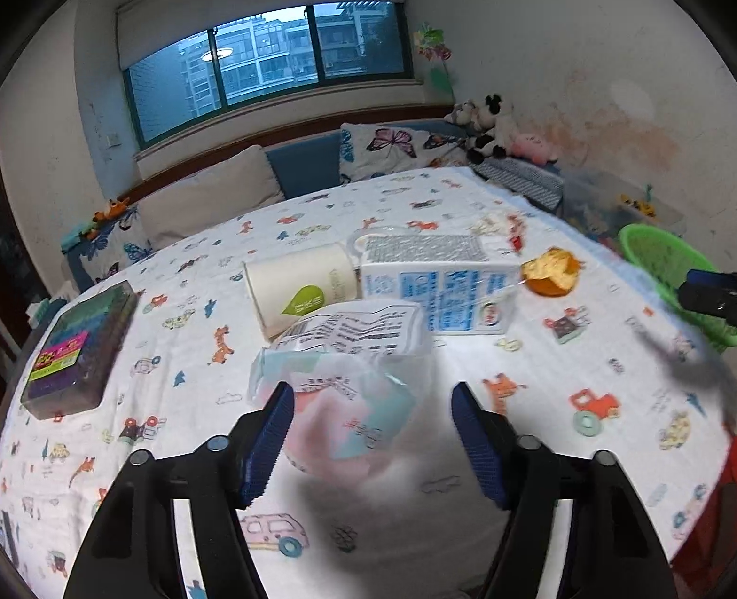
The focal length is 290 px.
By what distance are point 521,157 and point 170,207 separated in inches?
59.28

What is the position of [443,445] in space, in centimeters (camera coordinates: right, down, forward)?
(4.4, 8.5, 14.9)

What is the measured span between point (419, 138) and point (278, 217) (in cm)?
97.2

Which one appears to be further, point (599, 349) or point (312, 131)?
point (312, 131)

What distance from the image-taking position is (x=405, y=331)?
0.515 ft

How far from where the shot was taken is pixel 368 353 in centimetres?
14.4

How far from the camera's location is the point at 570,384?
16.1 cm

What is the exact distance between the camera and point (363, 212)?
42.9 cm

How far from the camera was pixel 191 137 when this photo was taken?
1.40 meters

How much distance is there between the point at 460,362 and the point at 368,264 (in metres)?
0.09

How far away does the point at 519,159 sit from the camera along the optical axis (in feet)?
3.48

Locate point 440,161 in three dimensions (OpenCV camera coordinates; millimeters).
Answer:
(319, -620, 1162)

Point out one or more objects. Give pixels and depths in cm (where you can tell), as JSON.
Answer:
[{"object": "bag", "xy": [343, 398], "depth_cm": 13.0}, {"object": "table", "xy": [418, 510], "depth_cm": 12.1}, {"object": "milk carton", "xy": [442, 285], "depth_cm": 18.4}, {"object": "orange peel", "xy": [552, 273], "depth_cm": 22.7}, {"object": "dark box", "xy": [80, 350]}, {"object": "paper cup", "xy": [301, 289], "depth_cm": 20.5}]

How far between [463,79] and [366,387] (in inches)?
73.23

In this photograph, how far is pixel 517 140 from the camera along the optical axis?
1.04m

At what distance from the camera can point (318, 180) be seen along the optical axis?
1185mm

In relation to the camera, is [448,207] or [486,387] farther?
[448,207]

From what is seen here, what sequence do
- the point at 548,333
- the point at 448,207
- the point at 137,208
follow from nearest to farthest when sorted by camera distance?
the point at 548,333, the point at 448,207, the point at 137,208
